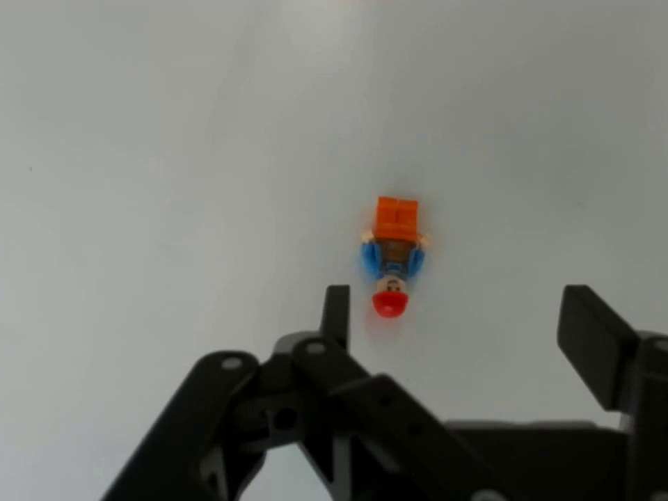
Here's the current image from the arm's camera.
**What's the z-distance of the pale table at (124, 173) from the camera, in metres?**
0.182 m.

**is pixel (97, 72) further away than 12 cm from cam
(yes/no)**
Yes.

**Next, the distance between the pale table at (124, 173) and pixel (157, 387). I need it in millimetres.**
74 mm.

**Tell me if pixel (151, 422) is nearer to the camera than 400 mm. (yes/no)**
Yes.

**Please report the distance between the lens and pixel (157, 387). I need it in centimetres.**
16.4 cm.

